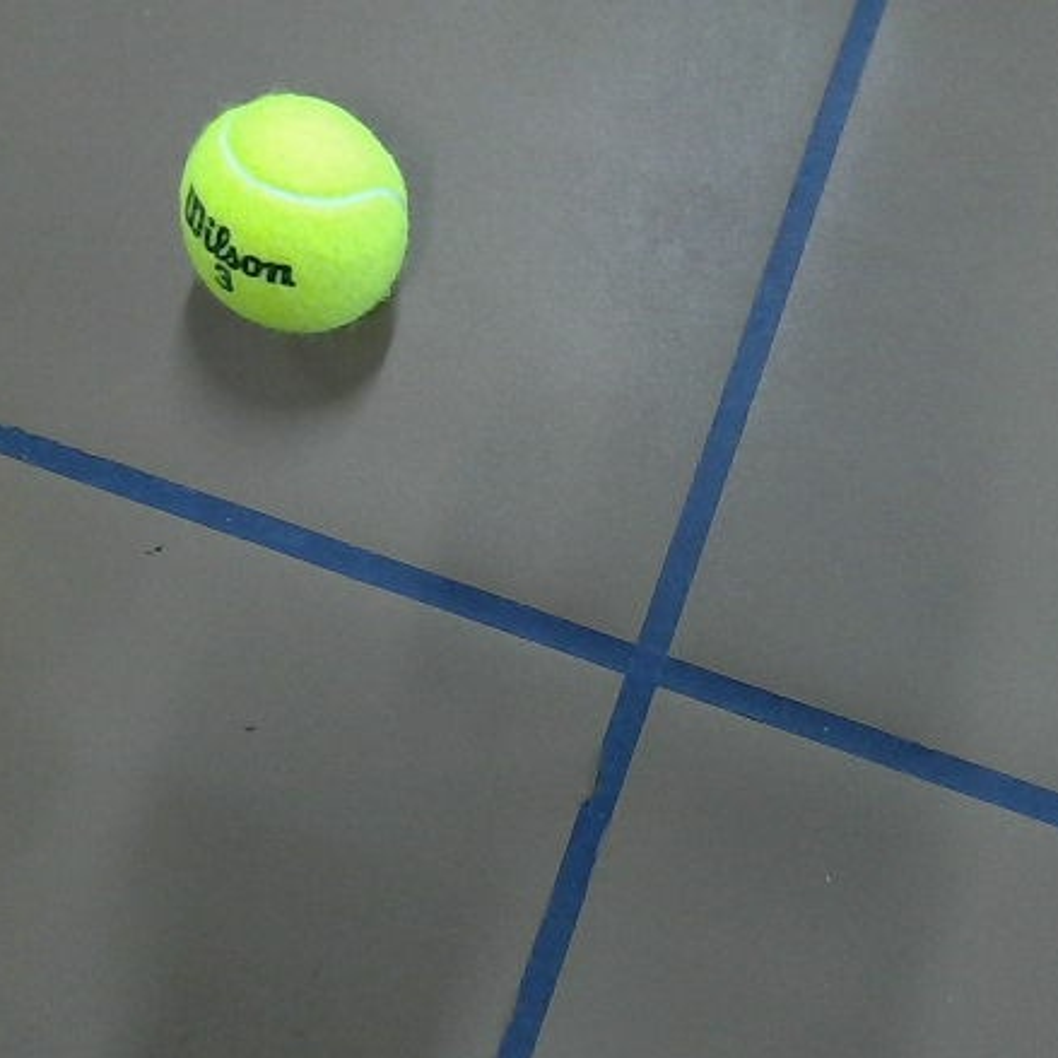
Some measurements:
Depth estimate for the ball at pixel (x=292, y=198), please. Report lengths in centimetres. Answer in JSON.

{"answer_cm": 30.8}

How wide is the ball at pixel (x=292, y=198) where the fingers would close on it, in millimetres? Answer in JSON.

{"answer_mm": 65}

